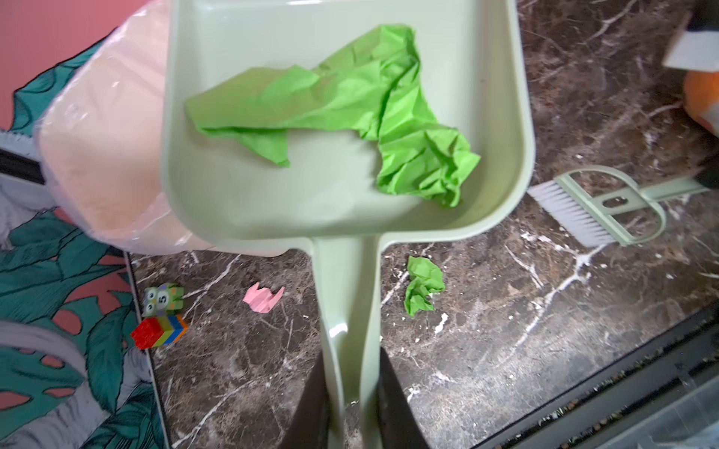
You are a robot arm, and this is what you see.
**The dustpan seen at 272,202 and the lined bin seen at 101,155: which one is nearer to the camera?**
That's the dustpan.

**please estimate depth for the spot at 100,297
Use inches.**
The depth is 19.4 in.

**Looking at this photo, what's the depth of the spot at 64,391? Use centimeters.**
Close to 38.1 cm.

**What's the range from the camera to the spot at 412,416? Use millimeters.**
It's 60 mm away.

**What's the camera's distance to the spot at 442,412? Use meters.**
Its depth is about 0.352 m.

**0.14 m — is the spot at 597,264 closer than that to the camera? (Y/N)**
N

